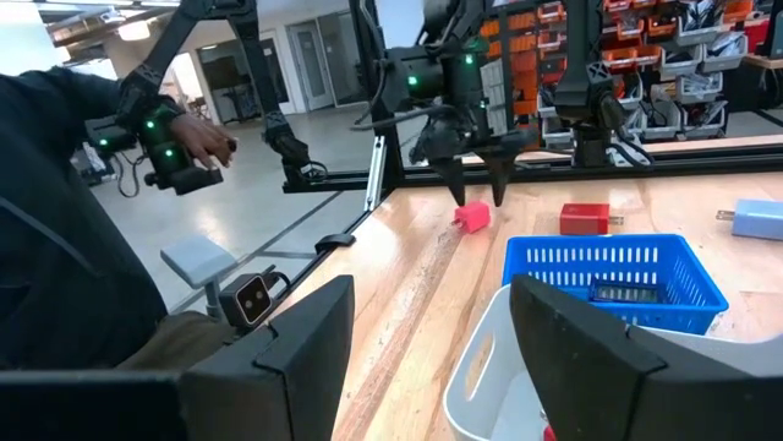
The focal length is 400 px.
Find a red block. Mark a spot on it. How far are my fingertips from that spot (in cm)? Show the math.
Where the fingertips would meet: pixel (431, 290), depth ≈ 10.9 cm
Red block: pixel (471, 214), depth ≈ 55.1 cm
Forward = object depth - fingertip depth = 55.1 - 10.9 = 44.2 cm
Right of the fingertips ≈ 9.9 cm
Down from the fingertips ≈ -3.0 cm
Distance = √(forward² + right² + down²) = √(44.2² + 9.9² + (-3.0)²) = 45.4 cm
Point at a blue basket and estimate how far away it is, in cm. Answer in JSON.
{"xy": [640, 259], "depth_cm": 36.1}
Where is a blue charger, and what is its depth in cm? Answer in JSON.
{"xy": [756, 214], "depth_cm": 40.6}
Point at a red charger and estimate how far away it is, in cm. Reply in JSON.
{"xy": [585, 219], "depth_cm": 47.2}
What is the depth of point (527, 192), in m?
0.637
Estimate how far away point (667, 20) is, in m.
1.733
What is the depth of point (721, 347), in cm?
24.0
